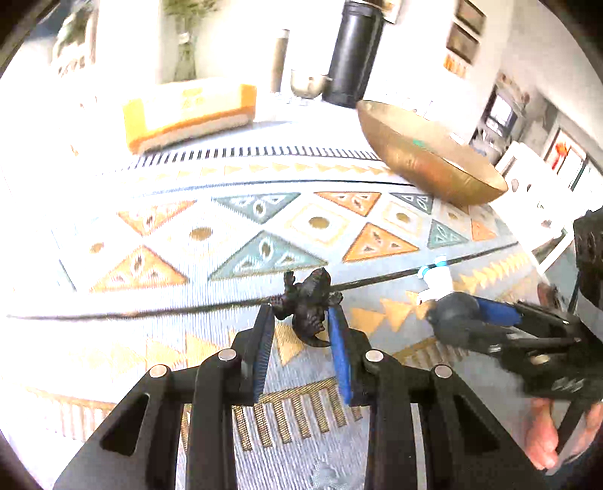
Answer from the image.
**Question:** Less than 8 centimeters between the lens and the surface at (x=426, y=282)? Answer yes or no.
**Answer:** no

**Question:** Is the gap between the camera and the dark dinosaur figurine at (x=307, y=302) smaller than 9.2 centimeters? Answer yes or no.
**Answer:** no

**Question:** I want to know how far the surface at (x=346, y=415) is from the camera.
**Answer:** 10 centimeters

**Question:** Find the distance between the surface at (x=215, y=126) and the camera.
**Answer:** 27 centimeters

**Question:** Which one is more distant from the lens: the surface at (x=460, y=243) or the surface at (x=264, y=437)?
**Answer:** the surface at (x=460, y=243)

